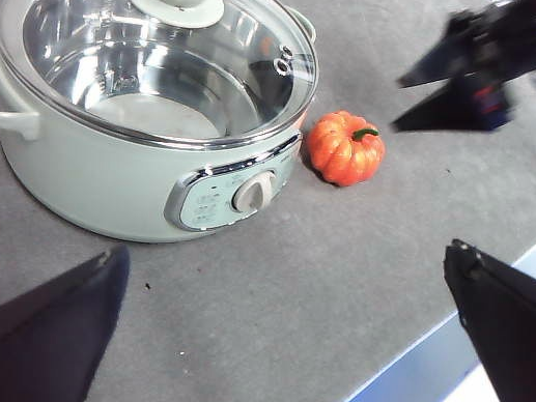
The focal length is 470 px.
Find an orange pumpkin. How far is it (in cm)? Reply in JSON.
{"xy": [345, 145], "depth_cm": 48.7}
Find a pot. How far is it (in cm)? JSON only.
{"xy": [153, 79], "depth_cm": 47.9}
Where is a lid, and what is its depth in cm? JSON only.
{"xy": [142, 39], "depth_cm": 44.4}
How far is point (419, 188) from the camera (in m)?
0.552
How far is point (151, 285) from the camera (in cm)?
37.5
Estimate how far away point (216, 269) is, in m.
0.400
